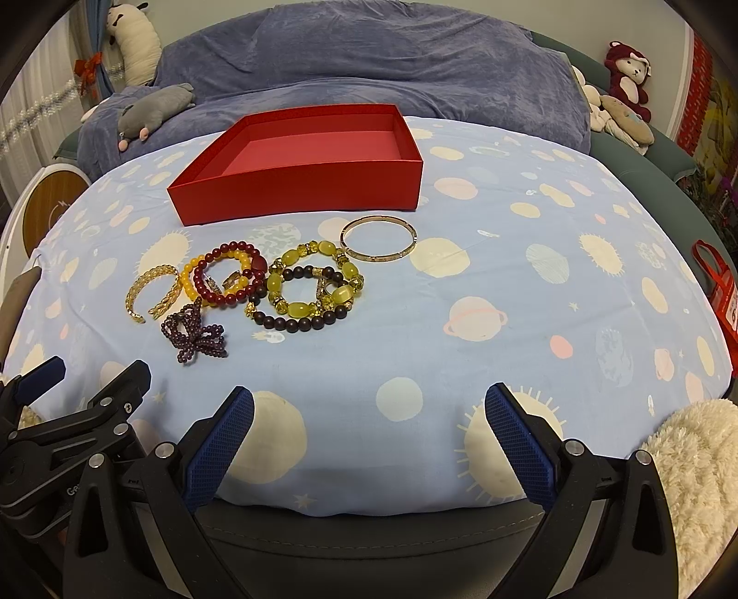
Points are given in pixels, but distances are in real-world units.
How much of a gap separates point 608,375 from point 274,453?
0.221 m

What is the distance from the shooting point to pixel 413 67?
0.901 m

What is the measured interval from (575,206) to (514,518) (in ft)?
1.172

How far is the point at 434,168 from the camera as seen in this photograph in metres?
0.307

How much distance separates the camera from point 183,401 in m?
0.140

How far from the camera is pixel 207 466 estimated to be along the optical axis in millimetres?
68

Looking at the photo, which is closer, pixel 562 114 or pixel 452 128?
pixel 452 128

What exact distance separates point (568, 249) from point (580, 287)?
0.051 metres

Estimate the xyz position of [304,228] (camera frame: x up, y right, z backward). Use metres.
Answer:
(0.070, -0.057, -0.234)

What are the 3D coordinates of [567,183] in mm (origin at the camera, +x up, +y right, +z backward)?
(191, 296, -324)

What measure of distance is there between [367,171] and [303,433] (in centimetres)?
19.7

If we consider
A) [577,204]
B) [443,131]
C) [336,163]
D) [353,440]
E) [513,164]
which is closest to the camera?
[353,440]

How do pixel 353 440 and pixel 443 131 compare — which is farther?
pixel 443 131

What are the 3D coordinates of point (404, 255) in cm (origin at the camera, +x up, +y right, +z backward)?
(4.1, 2.6, -21.3)

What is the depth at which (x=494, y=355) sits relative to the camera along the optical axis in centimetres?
16.1

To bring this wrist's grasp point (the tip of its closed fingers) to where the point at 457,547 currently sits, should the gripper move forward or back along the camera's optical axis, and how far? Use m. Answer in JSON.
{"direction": "back", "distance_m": 0.031}

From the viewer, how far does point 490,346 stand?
165mm

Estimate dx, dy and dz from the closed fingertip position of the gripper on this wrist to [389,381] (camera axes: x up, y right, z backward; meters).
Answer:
(-0.003, 0.009, -0.024)

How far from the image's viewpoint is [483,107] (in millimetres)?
766

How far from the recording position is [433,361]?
16.0 cm

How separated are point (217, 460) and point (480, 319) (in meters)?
0.165

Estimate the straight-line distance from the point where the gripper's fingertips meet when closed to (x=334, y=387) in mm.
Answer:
30

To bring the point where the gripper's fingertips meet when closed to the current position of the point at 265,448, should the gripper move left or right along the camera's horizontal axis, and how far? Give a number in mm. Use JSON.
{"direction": "left", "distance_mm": 55}

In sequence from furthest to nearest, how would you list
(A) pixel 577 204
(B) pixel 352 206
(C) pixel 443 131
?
1. (C) pixel 443 131
2. (A) pixel 577 204
3. (B) pixel 352 206

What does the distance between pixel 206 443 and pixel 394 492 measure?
3.56 inches

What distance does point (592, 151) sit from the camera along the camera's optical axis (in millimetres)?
785

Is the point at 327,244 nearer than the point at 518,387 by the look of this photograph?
No
